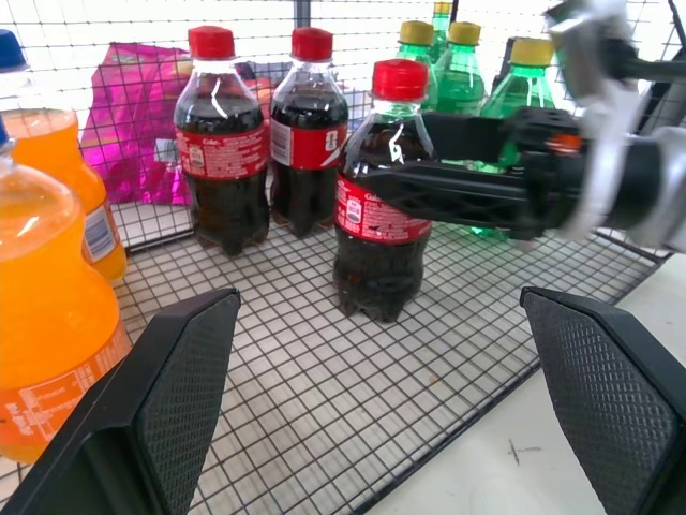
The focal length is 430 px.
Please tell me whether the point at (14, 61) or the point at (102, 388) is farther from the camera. The point at (14, 61)
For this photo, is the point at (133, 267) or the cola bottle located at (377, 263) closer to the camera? The cola bottle located at (377, 263)
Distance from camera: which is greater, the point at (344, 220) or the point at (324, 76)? The point at (324, 76)
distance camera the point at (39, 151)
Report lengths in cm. Roughly 22.9 cm
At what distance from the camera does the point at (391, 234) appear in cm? Roughly 24.9 cm
